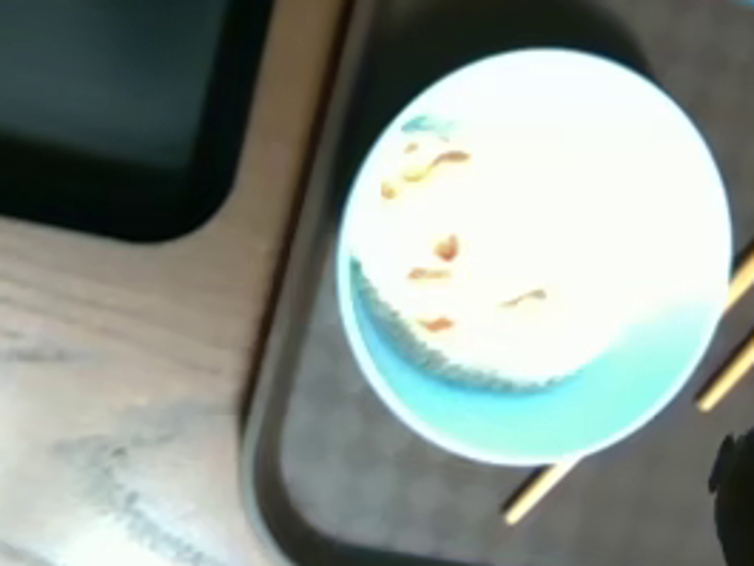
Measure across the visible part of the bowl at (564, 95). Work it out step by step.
True size ~ 12.3 cm
Opposite edges: (533, 49), (533, 465)
Apparent size = 465 - 49 = 416 px
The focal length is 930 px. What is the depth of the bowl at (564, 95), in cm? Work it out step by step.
Depth = focal length * true size / apparent size = 930 * 12.3 / 416 = 27.5 cm
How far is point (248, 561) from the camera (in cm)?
30.6
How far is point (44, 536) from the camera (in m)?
0.293
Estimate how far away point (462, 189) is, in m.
0.296
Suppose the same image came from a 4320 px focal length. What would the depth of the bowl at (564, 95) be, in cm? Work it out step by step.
Depth = focal length * true size / apparent size = 4320 * 12.3 / 416 = 127.7 cm
